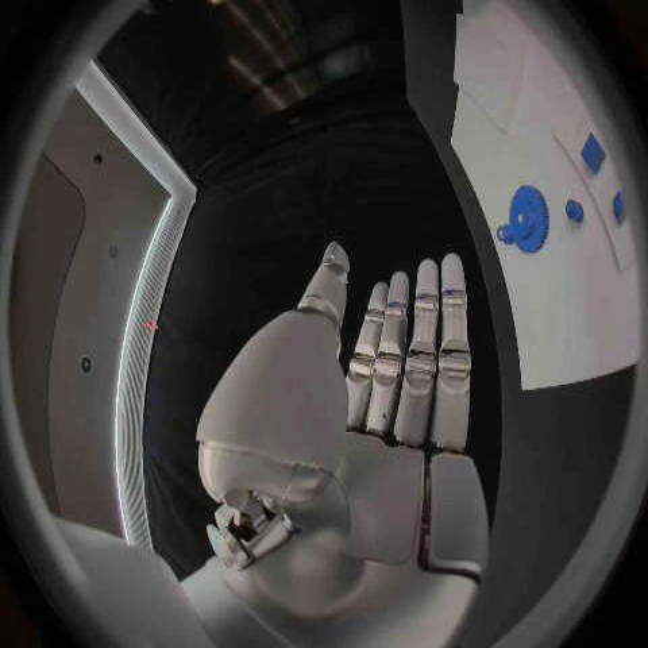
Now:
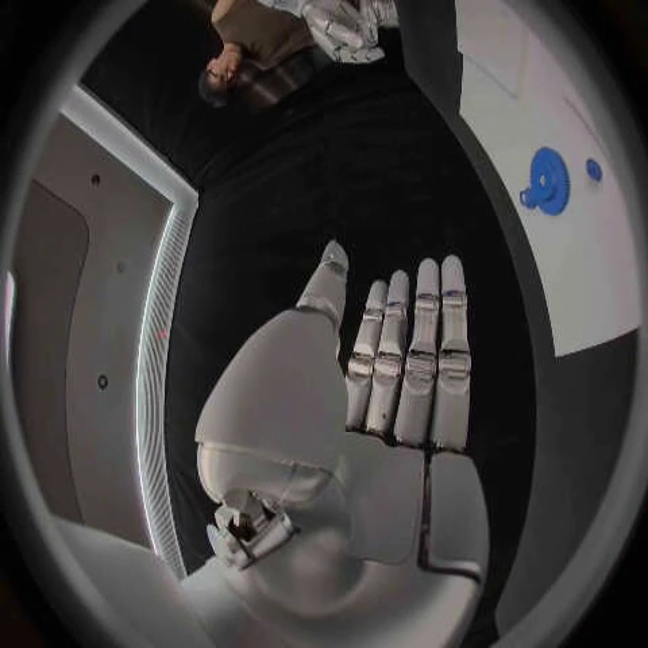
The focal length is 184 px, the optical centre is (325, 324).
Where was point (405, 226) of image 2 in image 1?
[395, 247]
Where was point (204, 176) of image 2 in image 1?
[204, 173]
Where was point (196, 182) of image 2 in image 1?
[196, 178]
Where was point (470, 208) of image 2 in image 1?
[459, 235]
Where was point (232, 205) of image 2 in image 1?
[229, 206]
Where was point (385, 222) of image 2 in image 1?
[375, 241]
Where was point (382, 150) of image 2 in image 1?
[379, 171]
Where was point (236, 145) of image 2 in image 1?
[239, 146]
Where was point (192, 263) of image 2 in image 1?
[184, 258]
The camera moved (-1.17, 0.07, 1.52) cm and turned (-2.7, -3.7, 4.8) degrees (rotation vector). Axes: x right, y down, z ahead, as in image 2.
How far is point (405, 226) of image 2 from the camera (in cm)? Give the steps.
Same point in image 1: (395, 247)
Lens distortion: too large to triangulate
Depth ~ 63.2 cm
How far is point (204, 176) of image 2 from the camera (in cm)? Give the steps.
Same point in image 1: (204, 173)
Lens distortion: too large to triangulate
Depth ~ 124.1 cm
